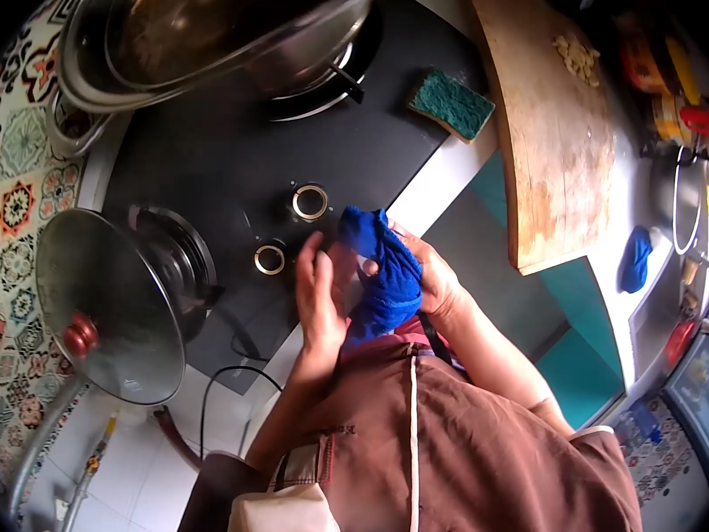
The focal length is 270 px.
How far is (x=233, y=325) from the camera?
0.58 meters

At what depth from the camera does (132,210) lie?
11.01 inches

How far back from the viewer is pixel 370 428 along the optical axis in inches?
7.43

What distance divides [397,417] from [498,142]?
1.205 feet

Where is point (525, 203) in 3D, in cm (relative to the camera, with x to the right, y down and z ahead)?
(24.0, -9.1, 32.3)

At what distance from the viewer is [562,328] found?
4.074ft

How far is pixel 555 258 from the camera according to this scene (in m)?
0.36

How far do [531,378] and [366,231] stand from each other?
270 mm

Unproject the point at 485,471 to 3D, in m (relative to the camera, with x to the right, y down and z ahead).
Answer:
(0.093, 0.143, 0.135)

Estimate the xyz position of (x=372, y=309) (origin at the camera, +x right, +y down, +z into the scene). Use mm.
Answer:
(19, 47, 296)

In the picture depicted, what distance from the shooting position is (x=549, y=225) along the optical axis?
0.34m

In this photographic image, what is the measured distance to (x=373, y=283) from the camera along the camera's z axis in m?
0.29

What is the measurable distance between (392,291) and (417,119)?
0.727 ft

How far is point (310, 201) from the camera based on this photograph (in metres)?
0.32

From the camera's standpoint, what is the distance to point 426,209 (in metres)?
0.37
